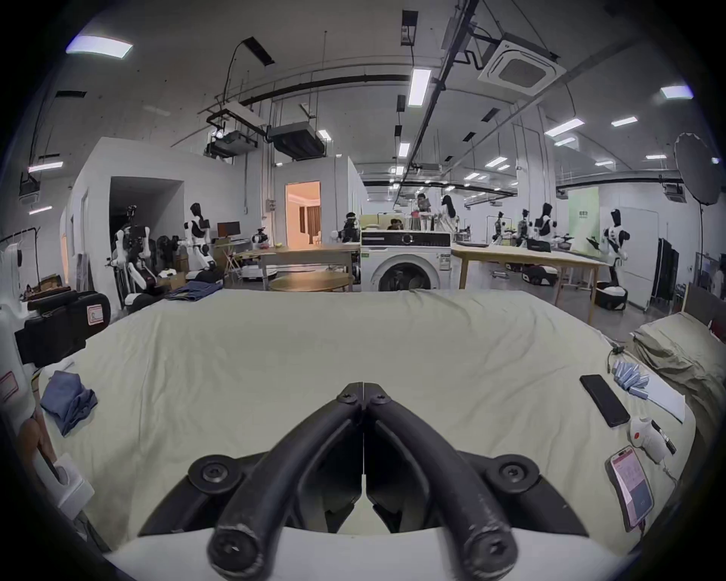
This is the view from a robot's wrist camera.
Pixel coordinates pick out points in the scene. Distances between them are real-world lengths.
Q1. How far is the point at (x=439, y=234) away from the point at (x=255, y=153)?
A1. It comes to 626.9 centimeters.

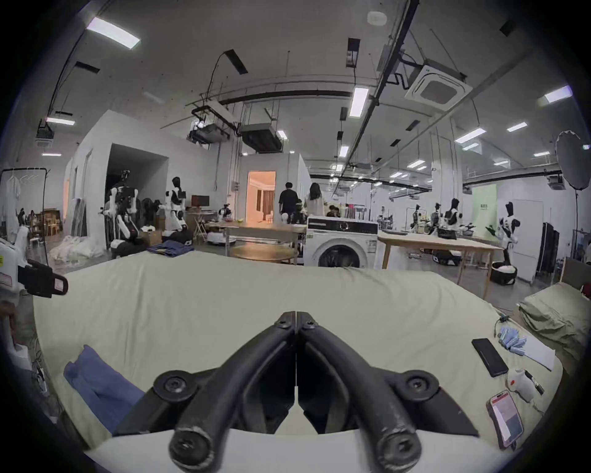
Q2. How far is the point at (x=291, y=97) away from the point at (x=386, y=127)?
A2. It comes to 448.9 centimeters.

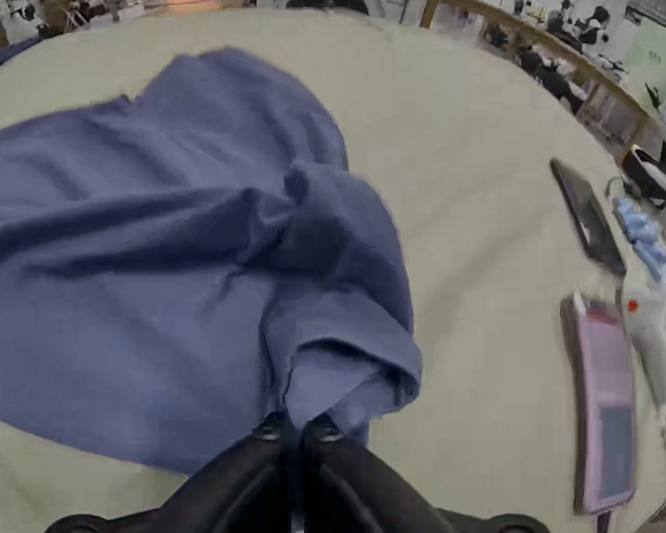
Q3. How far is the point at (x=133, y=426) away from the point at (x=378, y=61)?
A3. It comes to 50.9 centimeters.

